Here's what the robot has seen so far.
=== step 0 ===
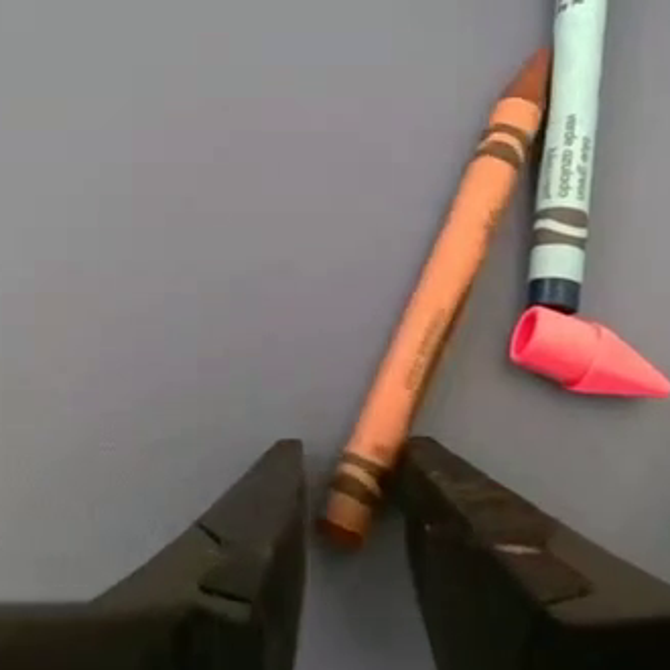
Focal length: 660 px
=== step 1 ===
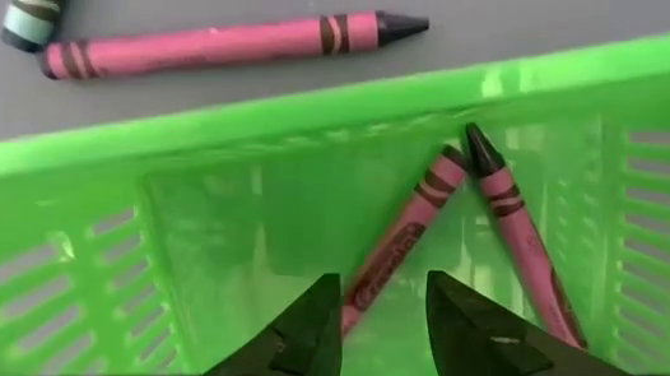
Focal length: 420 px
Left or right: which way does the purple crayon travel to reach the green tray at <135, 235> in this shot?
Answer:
Left.
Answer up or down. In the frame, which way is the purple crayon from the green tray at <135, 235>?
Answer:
Up.
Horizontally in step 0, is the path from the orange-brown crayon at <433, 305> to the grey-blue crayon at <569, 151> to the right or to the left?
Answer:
Right.
